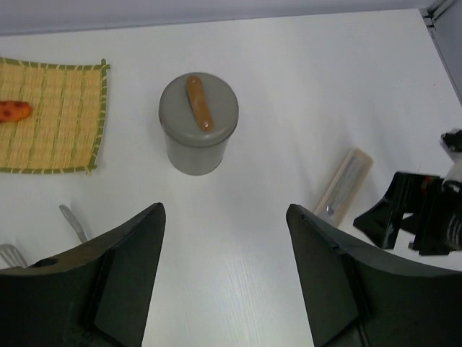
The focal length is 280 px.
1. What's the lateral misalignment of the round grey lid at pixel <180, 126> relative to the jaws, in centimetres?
left 6.5 cm
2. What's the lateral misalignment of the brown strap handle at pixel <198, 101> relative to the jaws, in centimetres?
left 4.3 cm
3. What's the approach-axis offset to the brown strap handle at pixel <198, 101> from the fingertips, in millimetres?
225 mm
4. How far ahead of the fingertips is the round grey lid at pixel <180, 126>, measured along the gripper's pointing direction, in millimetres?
200 mm
